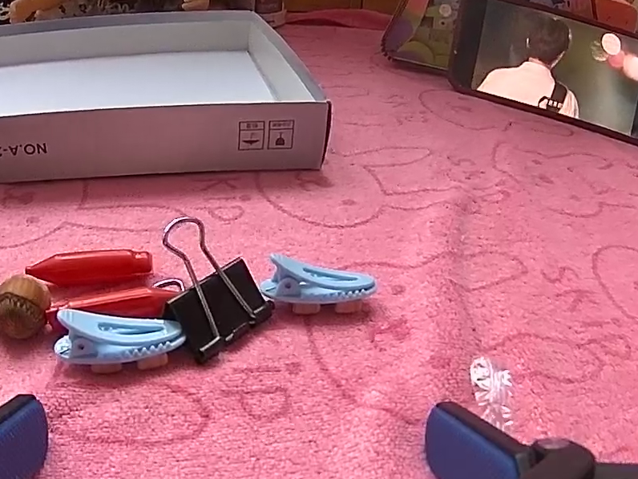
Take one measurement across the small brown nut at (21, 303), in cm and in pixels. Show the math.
Actual size ≈ 2.1 cm
Endpoints: (13, 338), (28, 275)
Size in pixels = √((28 - 13)² + (338 - 275)²) = 65 px
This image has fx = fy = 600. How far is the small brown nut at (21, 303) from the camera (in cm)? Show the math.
Depth = focal length · actual size / size in pixels = 600 · 2.1 / 65 = 19.4 cm
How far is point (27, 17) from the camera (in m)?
0.469
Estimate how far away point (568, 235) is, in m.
0.249
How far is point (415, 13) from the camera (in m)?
0.428
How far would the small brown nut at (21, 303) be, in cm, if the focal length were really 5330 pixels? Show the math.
Depth = focal length · actual size / size in pixels = 5330 · 2.1 / 65 = 172.2 cm
